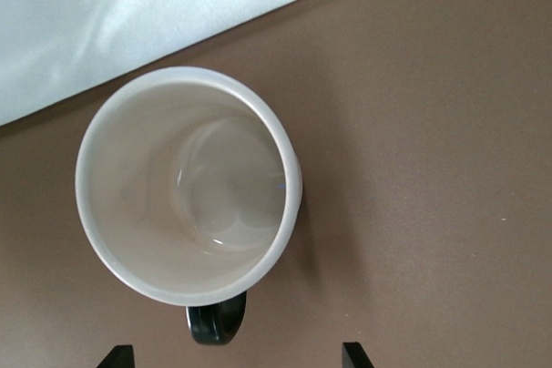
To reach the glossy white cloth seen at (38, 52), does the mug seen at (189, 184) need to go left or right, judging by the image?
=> left
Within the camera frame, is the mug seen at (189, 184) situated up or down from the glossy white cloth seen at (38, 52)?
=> down
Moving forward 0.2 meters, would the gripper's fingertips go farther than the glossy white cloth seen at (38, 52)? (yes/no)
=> yes
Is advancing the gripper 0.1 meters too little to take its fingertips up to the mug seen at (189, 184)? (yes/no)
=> no
